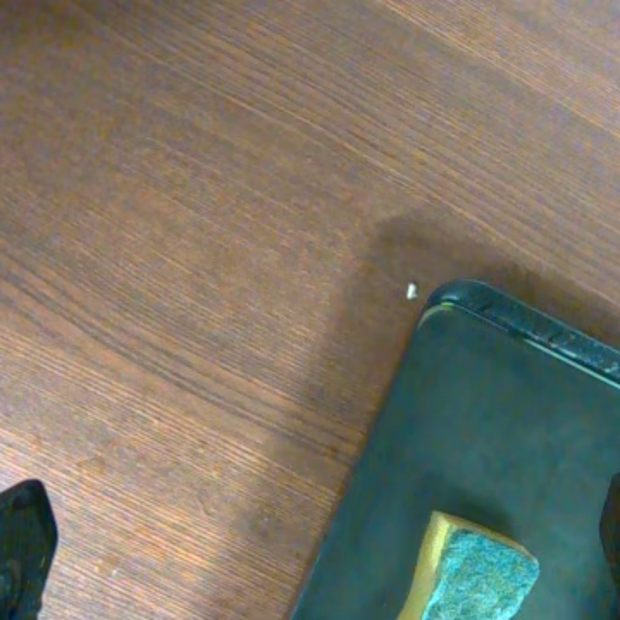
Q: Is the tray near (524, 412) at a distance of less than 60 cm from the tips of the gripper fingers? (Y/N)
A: Y
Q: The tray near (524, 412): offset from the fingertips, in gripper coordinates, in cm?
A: right by 11.2, down by 12.5, forward by 19.6
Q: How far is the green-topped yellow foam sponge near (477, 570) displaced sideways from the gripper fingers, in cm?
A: right by 7.4
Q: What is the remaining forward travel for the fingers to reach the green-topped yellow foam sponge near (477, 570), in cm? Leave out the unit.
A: 12.5
